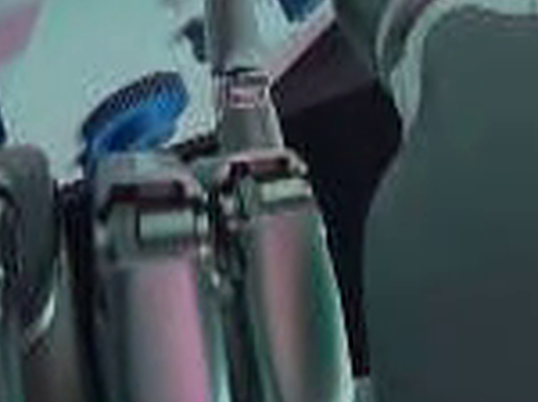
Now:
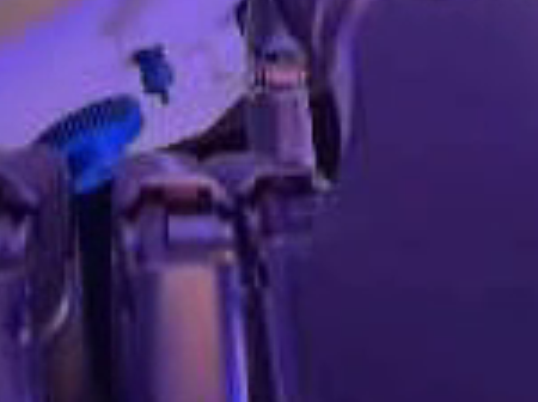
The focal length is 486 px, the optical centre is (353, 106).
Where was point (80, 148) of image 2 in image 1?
[133, 119]
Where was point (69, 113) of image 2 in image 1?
[121, 87]
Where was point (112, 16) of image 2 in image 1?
out of view
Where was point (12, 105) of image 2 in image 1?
[82, 65]
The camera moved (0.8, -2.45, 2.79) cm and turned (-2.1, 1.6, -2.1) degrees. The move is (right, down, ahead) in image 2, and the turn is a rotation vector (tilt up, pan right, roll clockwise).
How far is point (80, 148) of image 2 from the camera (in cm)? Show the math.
Match in image 1: (133, 119)
Lens distortion: too large to triangulate
Depth by eye ≈ 20.4 cm
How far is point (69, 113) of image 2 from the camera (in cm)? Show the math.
Match in image 1: (121, 87)
Lens distortion: too large to triangulate
Depth by eye ≈ 19.5 cm
